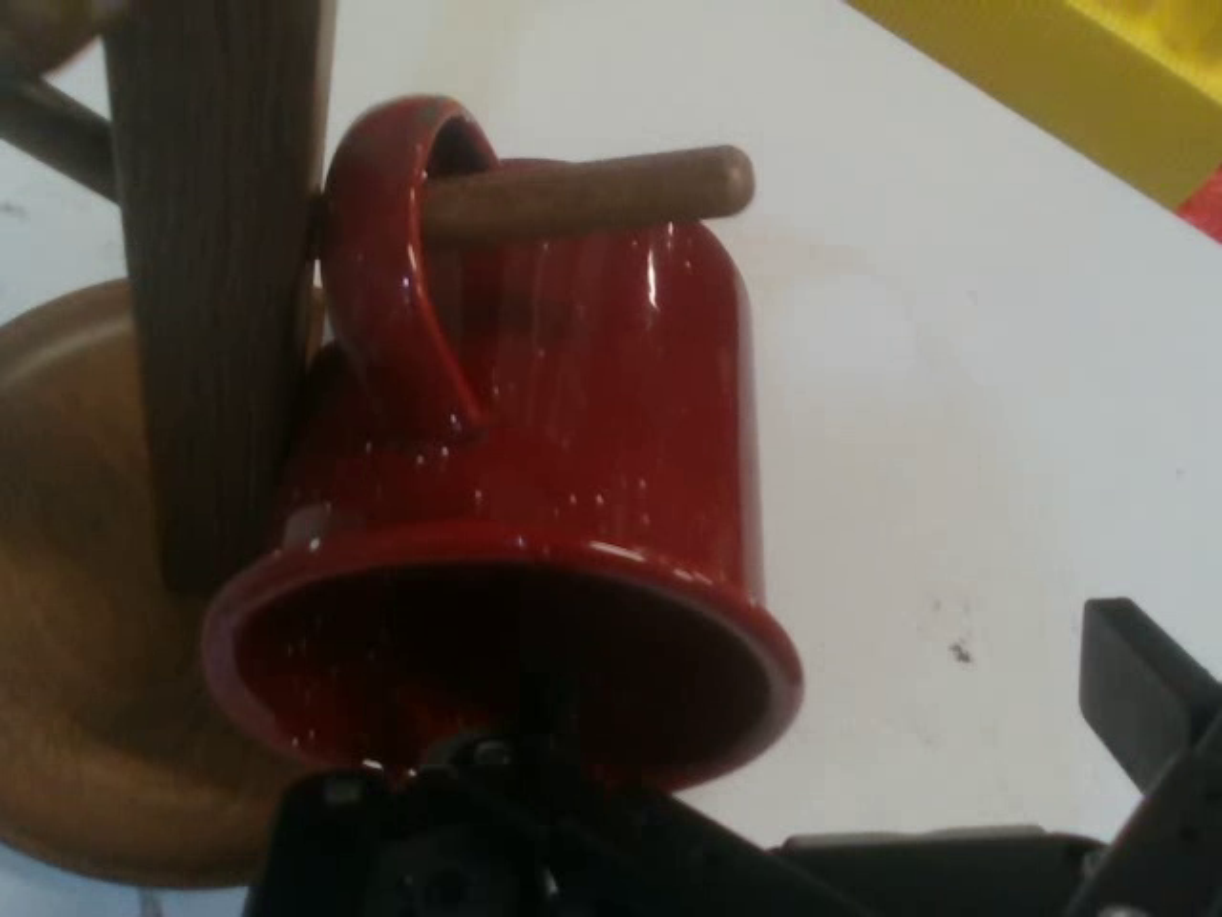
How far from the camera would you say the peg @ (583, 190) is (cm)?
14.9
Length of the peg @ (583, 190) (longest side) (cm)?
4.4
